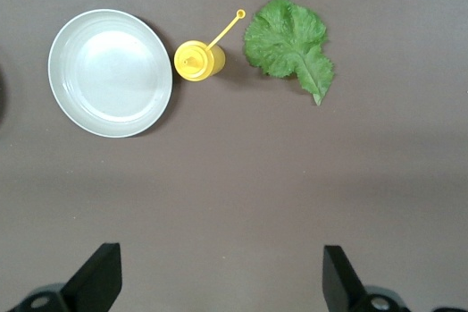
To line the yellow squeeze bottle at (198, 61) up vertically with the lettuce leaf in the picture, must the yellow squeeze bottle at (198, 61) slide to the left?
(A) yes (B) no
(B) no
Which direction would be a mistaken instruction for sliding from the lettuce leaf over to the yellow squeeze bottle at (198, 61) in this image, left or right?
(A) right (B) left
(A) right
